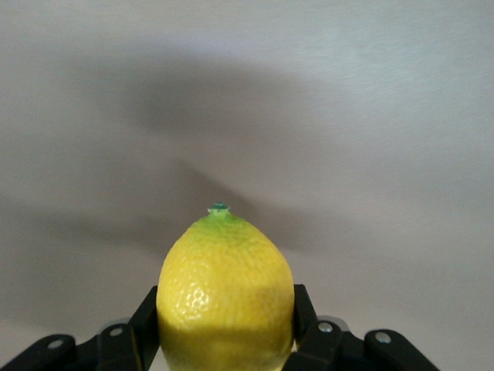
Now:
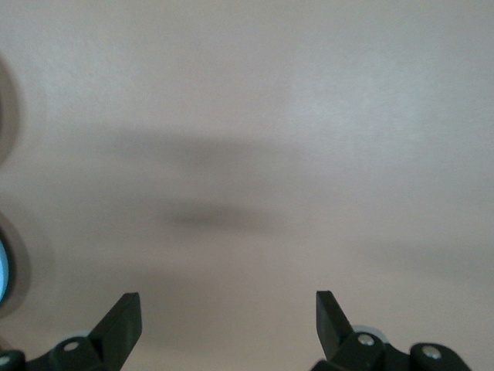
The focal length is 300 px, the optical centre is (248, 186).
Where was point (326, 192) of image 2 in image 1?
[235, 116]
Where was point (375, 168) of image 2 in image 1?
[330, 83]
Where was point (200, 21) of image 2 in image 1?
out of view
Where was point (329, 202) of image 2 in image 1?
[240, 136]
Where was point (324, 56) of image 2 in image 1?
out of view
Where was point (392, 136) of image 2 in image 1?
[373, 23]
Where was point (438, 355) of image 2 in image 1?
on the gripper
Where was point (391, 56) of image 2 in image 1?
out of view
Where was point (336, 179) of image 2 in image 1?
[255, 95]
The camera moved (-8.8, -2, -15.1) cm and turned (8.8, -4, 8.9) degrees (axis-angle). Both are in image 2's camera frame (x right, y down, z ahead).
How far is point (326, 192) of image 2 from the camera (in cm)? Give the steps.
Match in image 1: (235, 116)
Lens distortion: small
With the camera's turn undone = (235, 116) rotated by (-8.8, 4, -8.9) degrees = (249, 164)
Shift in x = 249 - 326 = -77 px
Pixels from centre = 249 - 248 = 1 px
Depth = (focal length * move right - pixels from centre * move ahead) / shift = (300 * (-8.8) - 1 * (-15.1)) / (-77) = (-2640 - (-15.1)) / (-77) = -2624.9 / (-77) = 34.1 cm
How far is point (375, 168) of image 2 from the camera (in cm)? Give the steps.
Match in image 1: (330, 83)
Lens distortion: small
With the camera's turn undone = (330, 83) rotated by (-8.8, 4, -8.9) degrees = (336, 118)
Shift in y = 118 - 168 = -50 px
Pixels from centre = 118 - 186 = -68 px
Depth = (focal length * move down - pixels from centre * move ahead) / shift = (300 * (-2) - (-68) * (-15.1)) / (-50) = (-600 - 1026.8) / (-50) = -1626.8 / (-50) = 32.5 cm
